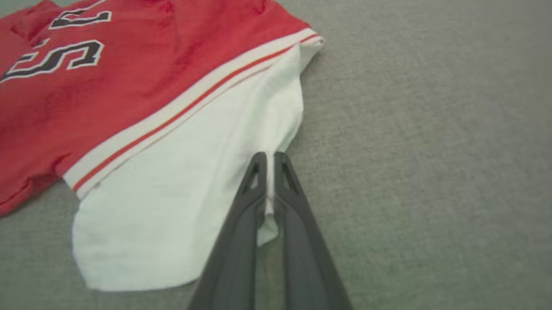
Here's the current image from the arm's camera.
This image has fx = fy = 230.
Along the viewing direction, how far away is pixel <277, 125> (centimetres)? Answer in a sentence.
The camera is separated from pixel <277, 125> by 11.4 cm.
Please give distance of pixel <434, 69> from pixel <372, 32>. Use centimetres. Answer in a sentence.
From pixel <434, 69> to pixel <372, 32> it is 4.7 cm.
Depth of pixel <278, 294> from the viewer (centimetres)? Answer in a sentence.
The camera sees pixel <278, 294> at a depth of 8.8 cm.
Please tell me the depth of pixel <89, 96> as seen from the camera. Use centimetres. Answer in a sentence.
Measured from the camera, pixel <89, 96> is 14.3 cm away.
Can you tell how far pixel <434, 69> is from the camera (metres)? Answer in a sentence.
The camera sees pixel <434, 69> at a depth of 0.129 m.
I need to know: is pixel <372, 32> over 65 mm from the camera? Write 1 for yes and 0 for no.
1
